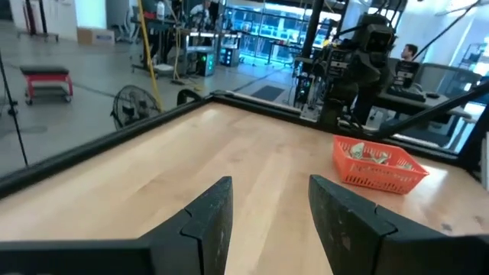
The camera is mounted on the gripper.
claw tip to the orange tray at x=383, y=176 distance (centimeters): 41.2
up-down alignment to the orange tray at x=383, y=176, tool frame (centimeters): down by 15.8
